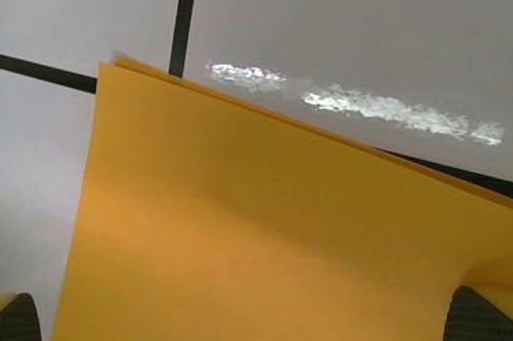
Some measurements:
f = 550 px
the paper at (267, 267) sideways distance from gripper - right: 0.5 centimetres
